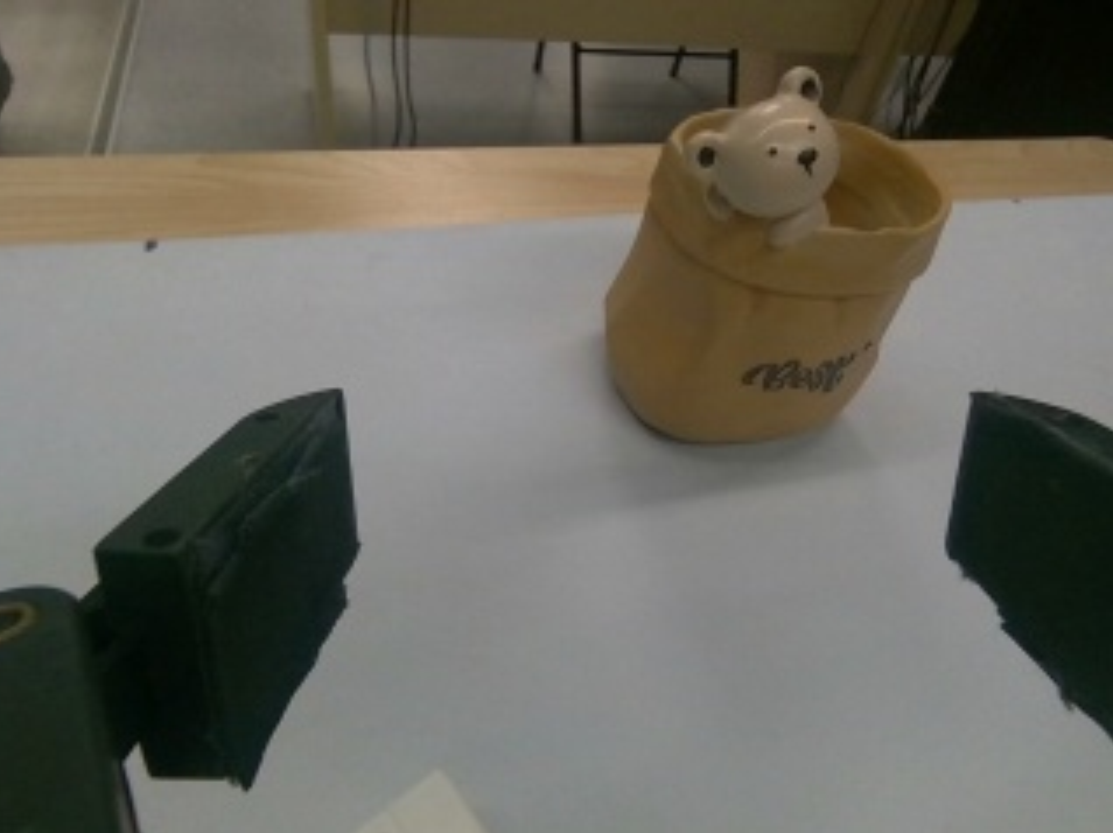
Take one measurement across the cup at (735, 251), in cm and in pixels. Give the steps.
Real span ≈ 7.5 cm
Edge pixels: (648, 203), (885, 333)
Span in pixels = √((885 − 648)² + (333 − 203)²) = 270 px
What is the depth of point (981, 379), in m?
0.279
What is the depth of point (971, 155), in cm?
46.8
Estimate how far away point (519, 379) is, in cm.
24.5
